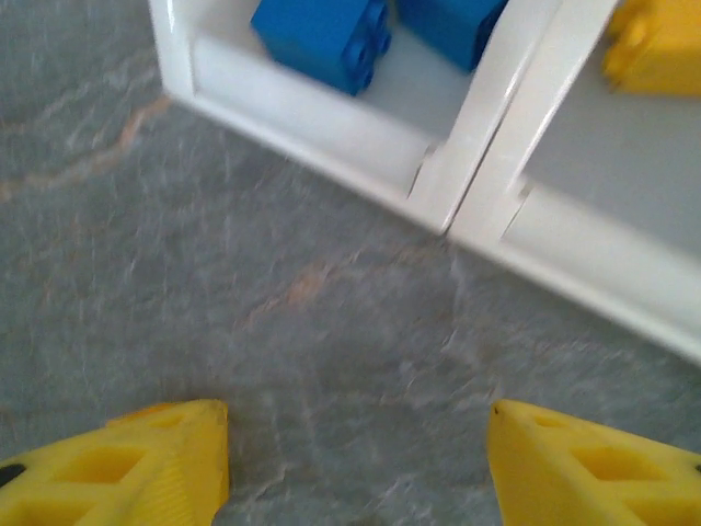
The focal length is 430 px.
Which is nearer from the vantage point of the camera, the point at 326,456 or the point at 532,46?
the point at 532,46

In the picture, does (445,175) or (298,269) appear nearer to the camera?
(445,175)

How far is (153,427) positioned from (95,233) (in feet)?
0.503

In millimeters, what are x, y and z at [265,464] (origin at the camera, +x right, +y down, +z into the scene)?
(-36, 83, 173)

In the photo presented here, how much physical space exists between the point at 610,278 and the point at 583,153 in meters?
0.061

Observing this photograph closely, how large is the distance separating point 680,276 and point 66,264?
0.238 metres

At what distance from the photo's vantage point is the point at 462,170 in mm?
122

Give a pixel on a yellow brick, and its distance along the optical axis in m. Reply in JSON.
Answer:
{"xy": [657, 48], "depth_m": 0.136}

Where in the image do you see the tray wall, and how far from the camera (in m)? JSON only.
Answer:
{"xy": [362, 143], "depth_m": 0.138}

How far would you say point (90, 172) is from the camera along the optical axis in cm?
20.1

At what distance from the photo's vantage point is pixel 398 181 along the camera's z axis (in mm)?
140

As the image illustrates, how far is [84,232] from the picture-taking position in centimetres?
19.8

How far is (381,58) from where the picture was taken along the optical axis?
0.179 metres

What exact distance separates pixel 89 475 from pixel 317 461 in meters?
0.113

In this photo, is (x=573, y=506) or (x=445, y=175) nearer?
(x=573, y=506)

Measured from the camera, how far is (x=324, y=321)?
175 mm

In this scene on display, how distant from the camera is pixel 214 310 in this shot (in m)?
0.183

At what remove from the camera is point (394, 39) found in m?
0.178

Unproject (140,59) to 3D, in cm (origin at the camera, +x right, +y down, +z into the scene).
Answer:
(-10.3, -9.6, 20.3)
